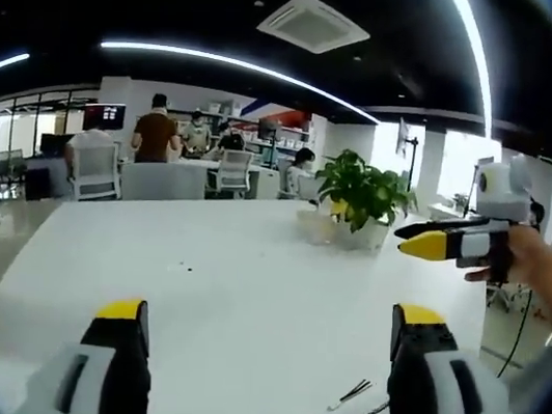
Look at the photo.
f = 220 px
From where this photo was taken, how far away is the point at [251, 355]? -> 26.7 centimetres
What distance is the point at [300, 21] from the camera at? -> 180.3 centimetres
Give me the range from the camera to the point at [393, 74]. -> 295.1 centimetres
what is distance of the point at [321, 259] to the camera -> 62.2 centimetres
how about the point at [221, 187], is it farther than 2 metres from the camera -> yes
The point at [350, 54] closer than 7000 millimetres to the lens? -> yes
